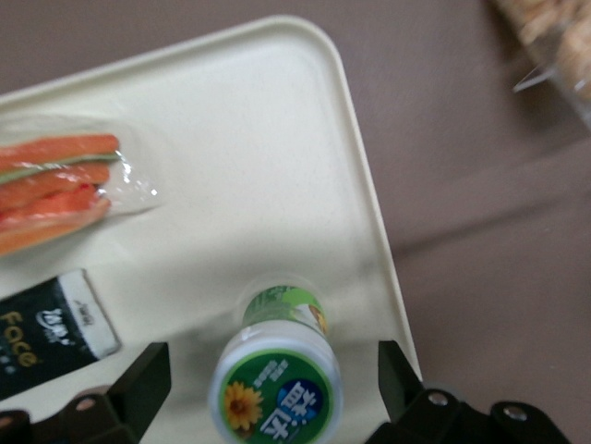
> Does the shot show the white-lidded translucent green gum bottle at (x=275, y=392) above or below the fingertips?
below
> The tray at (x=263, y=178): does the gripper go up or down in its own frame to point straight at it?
up
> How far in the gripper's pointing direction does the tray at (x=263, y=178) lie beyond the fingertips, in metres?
0.068 metres
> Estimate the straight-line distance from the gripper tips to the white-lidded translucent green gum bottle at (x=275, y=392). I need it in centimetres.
2.2 centimetres
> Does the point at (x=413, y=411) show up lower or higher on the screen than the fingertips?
lower
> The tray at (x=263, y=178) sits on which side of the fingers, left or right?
left
